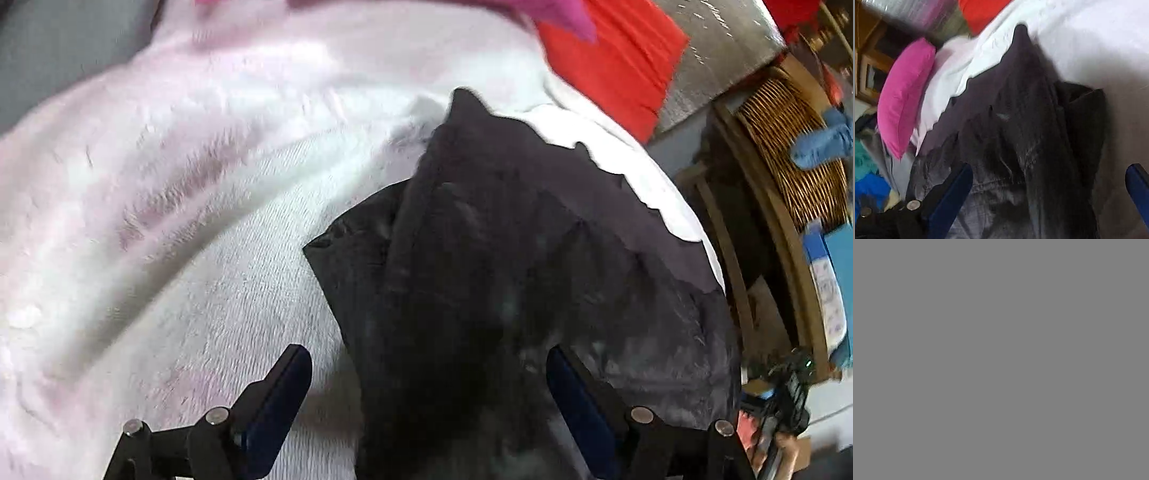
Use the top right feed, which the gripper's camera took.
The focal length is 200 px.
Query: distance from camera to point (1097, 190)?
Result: 13 centimeters
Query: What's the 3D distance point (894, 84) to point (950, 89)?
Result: 20 centimeters
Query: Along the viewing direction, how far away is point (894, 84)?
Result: 55 centimeters
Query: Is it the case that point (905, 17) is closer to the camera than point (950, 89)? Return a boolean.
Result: false
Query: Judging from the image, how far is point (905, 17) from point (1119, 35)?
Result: 97 centimeters
